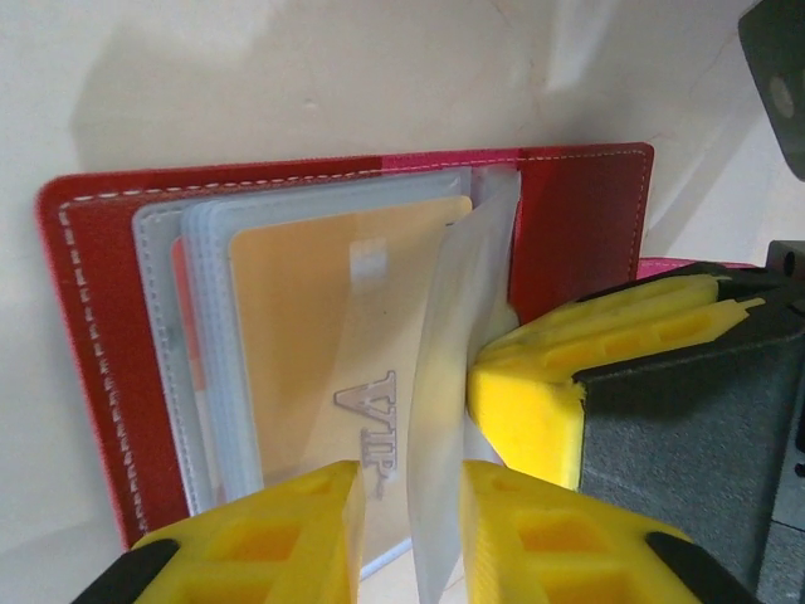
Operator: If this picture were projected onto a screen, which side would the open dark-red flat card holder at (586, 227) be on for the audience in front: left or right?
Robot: right
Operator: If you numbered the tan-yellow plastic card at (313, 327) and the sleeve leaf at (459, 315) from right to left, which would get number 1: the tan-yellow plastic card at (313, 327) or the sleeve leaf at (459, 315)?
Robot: the sleeve leaf
